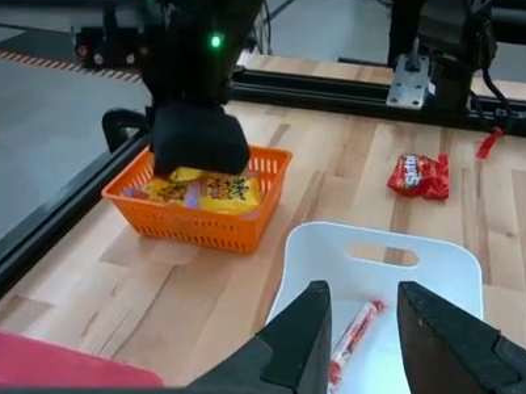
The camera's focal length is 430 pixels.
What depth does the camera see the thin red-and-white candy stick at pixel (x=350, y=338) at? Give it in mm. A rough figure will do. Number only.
325
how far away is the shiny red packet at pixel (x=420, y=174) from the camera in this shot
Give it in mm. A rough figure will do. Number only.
475
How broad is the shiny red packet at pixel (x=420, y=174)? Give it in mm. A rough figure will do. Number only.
65
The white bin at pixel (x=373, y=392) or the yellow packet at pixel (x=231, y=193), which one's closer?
white bin
